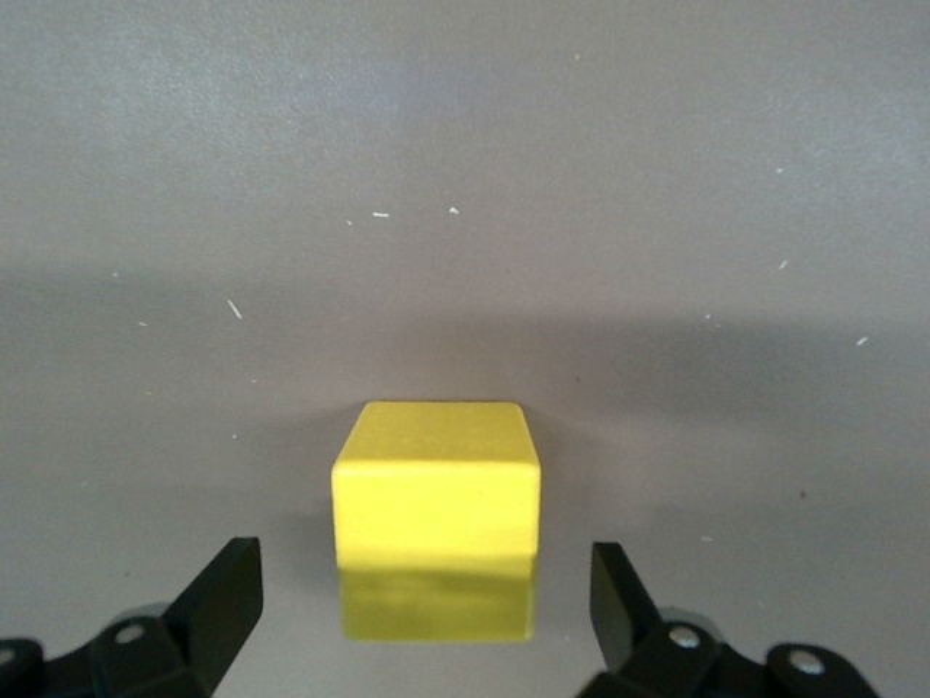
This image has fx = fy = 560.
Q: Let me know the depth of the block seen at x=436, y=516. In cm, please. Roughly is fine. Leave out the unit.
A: 13
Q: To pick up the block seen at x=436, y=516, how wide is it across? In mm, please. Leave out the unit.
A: 49
